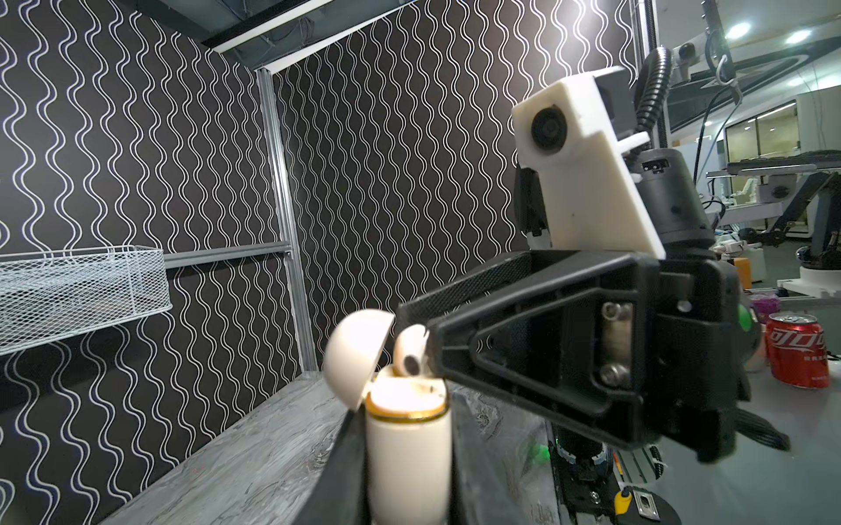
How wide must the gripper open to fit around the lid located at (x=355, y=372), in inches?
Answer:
Around 0.6 in, I'd say.
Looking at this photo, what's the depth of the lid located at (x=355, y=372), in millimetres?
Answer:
79 mm, roughly.
